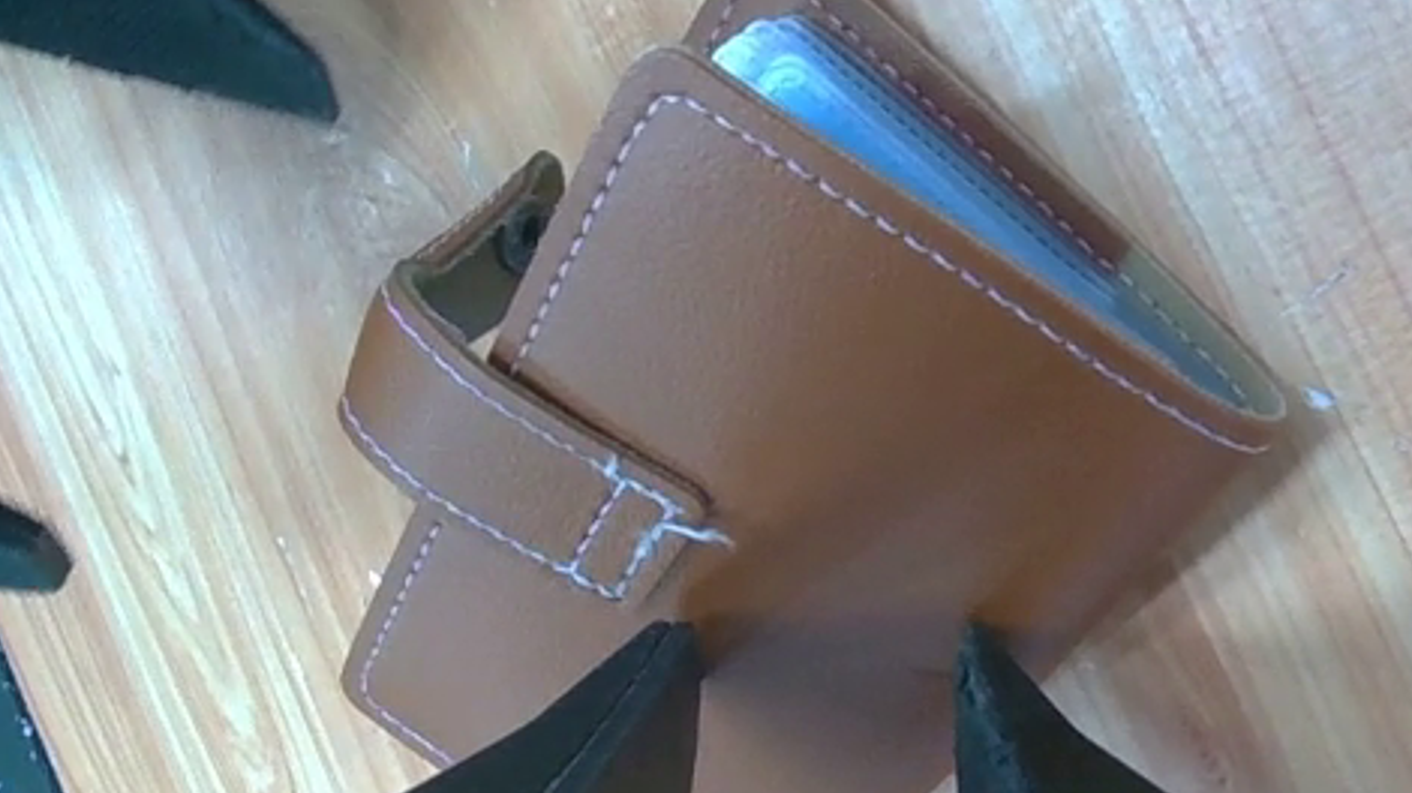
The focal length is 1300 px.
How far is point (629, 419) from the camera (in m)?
0.134
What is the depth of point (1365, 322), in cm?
13.0
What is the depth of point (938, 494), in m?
0.134
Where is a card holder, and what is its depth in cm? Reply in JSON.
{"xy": [812, 437], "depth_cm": 13.3}
